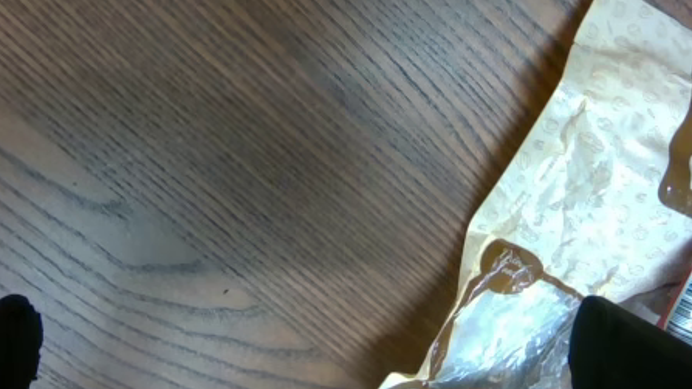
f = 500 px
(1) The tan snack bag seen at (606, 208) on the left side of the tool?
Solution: no
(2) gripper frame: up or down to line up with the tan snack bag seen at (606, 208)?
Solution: down
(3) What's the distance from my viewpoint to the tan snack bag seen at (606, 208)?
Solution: 19.6 cm
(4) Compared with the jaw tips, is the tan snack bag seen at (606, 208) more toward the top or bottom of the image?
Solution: top
